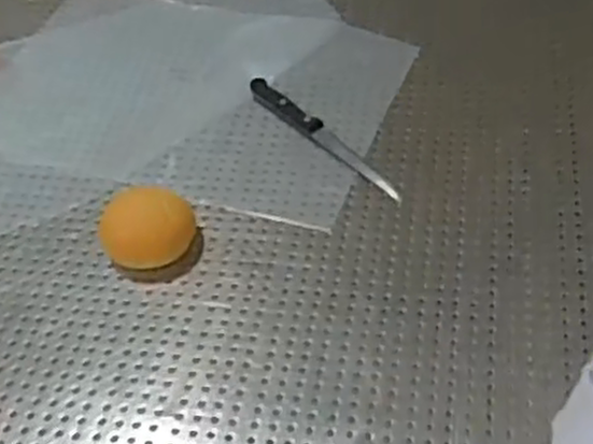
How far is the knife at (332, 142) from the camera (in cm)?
80.3
